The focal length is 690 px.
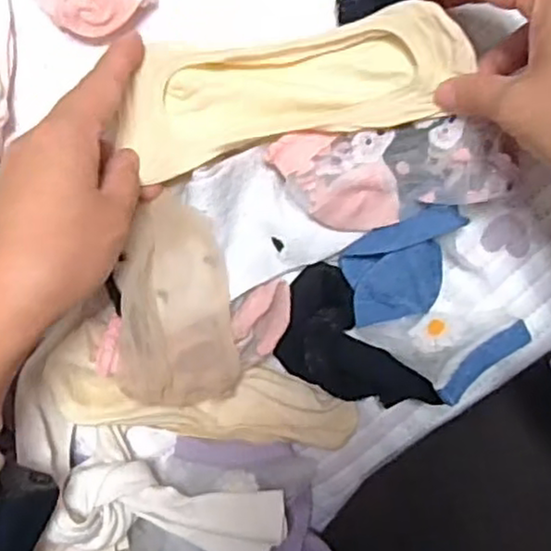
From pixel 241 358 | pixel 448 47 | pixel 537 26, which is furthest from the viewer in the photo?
pixel 241 358

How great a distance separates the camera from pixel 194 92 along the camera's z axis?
14.22 inches

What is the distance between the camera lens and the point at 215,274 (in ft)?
1.21

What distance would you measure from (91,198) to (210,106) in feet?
0.31

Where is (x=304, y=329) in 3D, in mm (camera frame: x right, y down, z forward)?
(16, 30, 388)

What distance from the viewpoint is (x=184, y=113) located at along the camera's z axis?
36.0 centimetres

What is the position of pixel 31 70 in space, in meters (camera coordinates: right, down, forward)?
(-0.141, -0.118, 0.397)

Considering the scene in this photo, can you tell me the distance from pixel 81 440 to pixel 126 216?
163 mm

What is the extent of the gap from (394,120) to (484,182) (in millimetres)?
54

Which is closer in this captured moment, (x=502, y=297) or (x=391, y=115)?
(x=391, y=115)

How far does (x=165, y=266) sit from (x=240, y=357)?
6.4cm

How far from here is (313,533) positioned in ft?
1.33

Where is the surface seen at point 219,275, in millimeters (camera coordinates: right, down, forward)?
(-30, 0, 368)

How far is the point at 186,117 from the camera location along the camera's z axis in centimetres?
36.0

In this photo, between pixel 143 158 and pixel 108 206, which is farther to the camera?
pixel 143 158

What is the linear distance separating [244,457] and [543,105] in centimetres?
23.8

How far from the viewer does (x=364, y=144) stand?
0.36m

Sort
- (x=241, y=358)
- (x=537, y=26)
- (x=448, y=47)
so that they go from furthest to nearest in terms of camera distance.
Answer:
(x=241, y=358) → (x=448, y=47) → (x=537, y=26)

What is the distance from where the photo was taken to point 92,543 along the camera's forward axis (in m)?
0.35

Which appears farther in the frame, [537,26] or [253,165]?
[253,165]

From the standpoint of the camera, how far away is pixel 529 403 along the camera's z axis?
371 mm

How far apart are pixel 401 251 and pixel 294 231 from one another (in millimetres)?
57

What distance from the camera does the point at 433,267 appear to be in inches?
14.67
